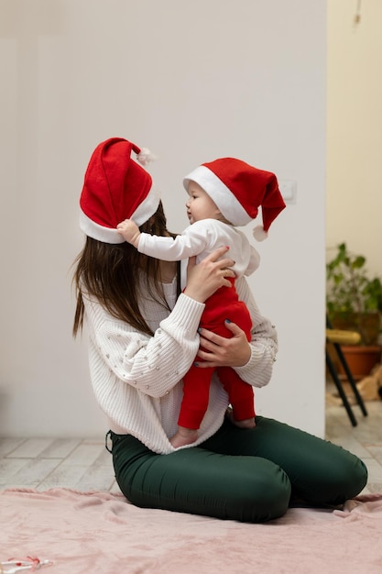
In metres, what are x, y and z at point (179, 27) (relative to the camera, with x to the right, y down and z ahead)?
(-0.05, -1.08, 2.83)

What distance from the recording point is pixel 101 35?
286 centimetres

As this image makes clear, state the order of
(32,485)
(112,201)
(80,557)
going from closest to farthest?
(80,557), (112,201), (32,485)

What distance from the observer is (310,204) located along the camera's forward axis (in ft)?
9.29

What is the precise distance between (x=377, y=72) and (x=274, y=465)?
12.0 ft

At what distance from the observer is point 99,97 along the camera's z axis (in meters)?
2.87

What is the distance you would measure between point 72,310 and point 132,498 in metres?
1.29

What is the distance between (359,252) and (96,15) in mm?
2547

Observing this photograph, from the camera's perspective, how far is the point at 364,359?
441 centimetres

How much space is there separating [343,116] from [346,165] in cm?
33

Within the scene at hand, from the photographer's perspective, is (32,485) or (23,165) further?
(23,165)

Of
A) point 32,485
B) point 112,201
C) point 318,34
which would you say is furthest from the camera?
point 318,34

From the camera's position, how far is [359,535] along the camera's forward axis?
1509mm

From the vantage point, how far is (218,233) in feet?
5.73

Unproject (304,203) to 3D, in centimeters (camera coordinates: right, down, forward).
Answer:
(47, -35, 283)

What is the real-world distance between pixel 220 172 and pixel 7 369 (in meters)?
1.57

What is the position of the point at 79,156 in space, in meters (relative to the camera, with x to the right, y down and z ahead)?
(-0.47, -0.55, 2.87)

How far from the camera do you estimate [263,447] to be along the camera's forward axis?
1.81 metres

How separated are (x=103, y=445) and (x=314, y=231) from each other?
4.04 feet

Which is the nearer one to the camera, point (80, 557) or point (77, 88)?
point (80, 557)

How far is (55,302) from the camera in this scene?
9.52 feet

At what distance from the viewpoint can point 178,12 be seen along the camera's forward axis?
9.29 feet

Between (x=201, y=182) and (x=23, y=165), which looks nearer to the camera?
(x=201, y=182)
